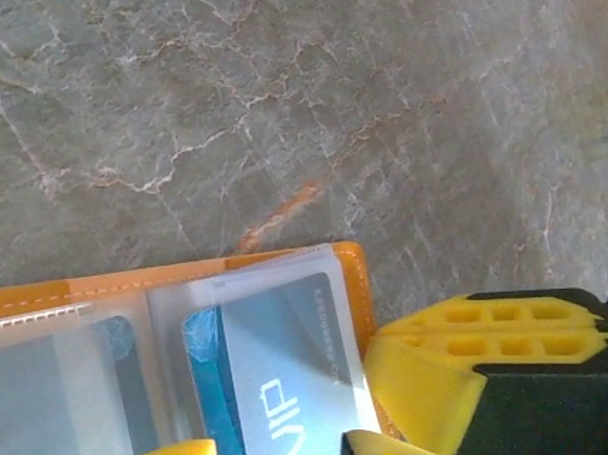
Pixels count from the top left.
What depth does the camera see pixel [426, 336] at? Looks like 6.5 in.
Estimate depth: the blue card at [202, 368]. Roughly 5.1 in from the viewpoint.
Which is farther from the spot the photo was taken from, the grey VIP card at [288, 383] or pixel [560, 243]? Pixel [560, 243] sits farther back.
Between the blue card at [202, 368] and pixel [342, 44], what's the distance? I get 5.3 in.
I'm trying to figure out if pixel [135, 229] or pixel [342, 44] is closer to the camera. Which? That would be pixel [135, 229].
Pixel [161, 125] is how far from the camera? I'd say 5.6 in.
